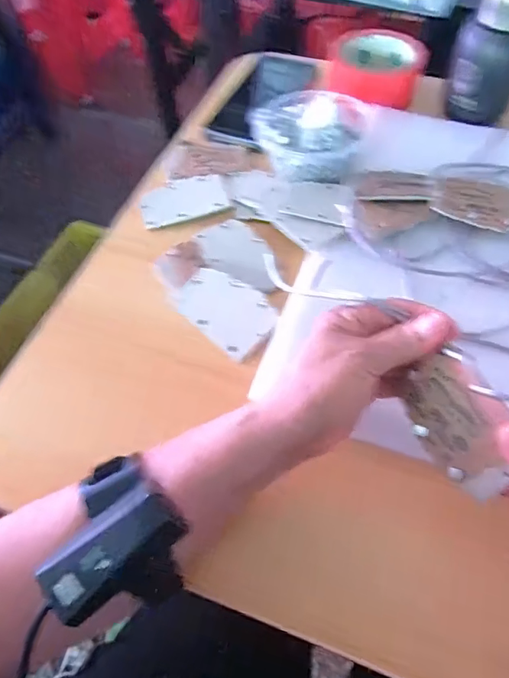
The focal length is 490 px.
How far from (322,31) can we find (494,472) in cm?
108.7

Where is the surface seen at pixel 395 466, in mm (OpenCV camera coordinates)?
(91, 82, 316)

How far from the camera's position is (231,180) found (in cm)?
49.0

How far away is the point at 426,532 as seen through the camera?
300 mm

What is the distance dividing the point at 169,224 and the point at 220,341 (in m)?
0.137

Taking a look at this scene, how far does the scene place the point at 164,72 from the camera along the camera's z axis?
3.288 feet

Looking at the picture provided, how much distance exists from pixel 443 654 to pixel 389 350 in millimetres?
172

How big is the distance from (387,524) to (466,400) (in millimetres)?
95

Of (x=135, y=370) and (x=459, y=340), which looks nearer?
(x=459, y=340)

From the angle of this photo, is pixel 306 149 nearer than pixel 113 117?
Yes

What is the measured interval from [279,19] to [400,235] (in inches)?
33.41

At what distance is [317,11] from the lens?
41.14 inches

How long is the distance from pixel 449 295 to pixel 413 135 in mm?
206

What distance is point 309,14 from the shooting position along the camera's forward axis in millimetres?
1046

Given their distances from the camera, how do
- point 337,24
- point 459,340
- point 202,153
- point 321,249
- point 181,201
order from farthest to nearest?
point 337,24 > point 202,153 > point 181,201 > point 321,249 > point 459,340

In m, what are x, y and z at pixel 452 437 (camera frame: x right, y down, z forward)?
(0.115, 0.057, 0.284)

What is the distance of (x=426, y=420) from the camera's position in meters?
0.295

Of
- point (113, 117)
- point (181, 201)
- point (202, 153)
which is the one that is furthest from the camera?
point (113, 117)

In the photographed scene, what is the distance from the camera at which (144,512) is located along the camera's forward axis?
0.757 feet

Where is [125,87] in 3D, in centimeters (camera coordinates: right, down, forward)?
(-42.3, -82.7, 160.8)

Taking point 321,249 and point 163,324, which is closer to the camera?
point 321,249

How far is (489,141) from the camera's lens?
1.627ft

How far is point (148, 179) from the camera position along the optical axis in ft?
1.654
